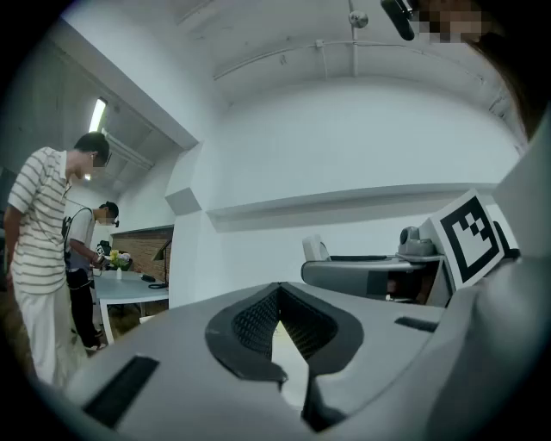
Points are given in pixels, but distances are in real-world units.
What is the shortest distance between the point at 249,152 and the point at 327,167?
2.074 feet

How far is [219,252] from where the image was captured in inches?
39.78

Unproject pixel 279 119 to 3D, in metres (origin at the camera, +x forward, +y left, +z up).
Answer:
(1.002, -0.024, 0.905)

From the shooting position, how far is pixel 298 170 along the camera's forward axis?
2.604 feet

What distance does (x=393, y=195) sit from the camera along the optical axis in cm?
70.7

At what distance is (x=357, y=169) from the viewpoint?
0.674 meters

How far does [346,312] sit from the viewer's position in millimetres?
58

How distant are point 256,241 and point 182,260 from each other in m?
0.640

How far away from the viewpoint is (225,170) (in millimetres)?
1014

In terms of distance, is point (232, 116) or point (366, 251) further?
point (232, 116)

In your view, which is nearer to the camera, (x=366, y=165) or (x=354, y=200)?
(x=366, y=165)

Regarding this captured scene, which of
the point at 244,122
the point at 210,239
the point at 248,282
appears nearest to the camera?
the point at 248,282

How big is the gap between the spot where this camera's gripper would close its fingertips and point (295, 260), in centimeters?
74.3

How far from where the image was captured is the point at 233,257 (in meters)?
0.957

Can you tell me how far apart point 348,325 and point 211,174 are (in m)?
1.268

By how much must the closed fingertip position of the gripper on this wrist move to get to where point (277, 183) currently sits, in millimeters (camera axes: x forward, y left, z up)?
(707, 2, 289)

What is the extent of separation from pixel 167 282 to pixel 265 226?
1.165 m

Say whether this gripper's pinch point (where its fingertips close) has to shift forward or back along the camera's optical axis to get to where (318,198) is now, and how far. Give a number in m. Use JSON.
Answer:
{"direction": "forward", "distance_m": 0.673}

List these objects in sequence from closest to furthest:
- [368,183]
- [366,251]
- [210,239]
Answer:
[368,183] < [366,251] < [210,239]

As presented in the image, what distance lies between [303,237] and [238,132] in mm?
1178

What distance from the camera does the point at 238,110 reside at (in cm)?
129.8

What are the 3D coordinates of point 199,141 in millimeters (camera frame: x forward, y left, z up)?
(1006, 725, 730)

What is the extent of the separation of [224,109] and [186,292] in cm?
206.6

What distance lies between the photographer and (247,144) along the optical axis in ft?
3.363

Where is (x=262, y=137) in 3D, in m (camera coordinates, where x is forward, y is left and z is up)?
(0.993, 0.124, 0.698)

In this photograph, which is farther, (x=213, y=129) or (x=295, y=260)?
(x=213, y=129)

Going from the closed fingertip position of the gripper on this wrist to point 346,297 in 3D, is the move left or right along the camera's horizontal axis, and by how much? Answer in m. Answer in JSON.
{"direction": "right", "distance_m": 0.039}
